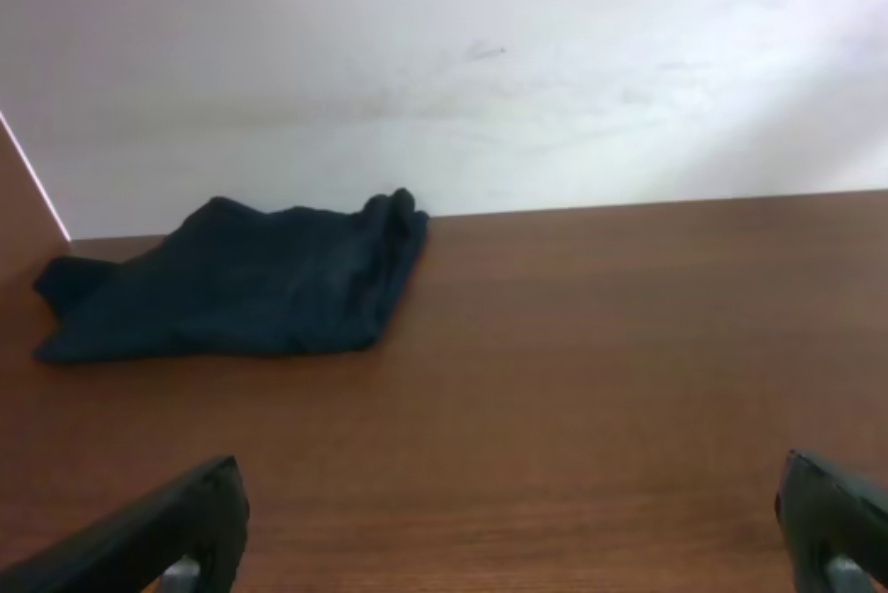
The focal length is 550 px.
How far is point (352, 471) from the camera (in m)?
0.326
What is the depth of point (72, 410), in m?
0.395
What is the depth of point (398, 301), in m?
0.488
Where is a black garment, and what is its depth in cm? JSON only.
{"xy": [260, 284], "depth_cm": 47.7}
